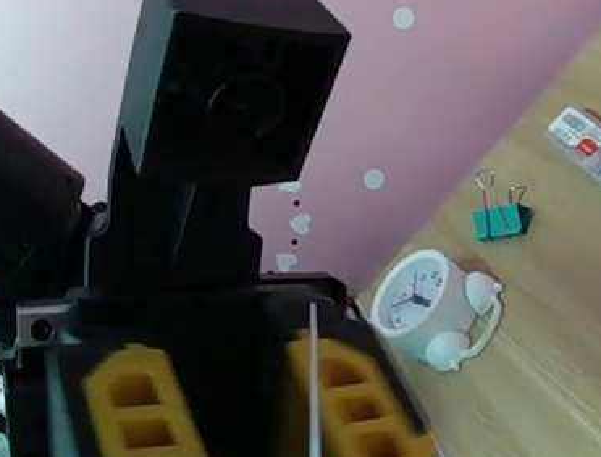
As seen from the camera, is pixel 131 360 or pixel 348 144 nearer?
pixel 131 360

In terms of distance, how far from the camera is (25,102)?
2.043 ft

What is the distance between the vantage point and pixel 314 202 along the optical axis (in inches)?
28.72

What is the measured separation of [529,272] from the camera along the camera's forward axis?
1.694 ft

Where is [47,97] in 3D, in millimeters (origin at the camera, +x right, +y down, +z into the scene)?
(-246, -133, 626)

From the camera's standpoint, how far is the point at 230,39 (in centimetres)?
13.6

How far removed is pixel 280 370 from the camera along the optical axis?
16.4 cm

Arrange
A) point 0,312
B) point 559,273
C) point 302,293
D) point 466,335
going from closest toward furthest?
1. point 302,293
2. point 0,312
3. point 559,273
4. point 466,335

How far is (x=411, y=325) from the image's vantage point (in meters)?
0.53

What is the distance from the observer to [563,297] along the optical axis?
47.0cm

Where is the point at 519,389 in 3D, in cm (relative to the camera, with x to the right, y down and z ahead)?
(15.4, 11.1, 45.2)

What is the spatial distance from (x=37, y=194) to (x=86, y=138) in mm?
456

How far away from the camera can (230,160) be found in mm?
156

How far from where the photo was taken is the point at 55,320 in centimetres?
16.2

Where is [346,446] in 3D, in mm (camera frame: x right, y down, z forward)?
(9, 44, 133)

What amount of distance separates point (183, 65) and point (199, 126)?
0.02m

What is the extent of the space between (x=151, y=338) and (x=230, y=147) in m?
0.05

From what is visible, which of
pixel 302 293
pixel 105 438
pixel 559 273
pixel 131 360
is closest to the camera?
pixel 105 438

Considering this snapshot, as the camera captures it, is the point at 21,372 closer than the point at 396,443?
No

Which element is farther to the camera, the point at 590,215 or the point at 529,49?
the point at 529,49

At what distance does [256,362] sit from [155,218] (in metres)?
0.05

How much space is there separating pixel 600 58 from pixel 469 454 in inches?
15.78

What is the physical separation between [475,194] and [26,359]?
53.8 cm
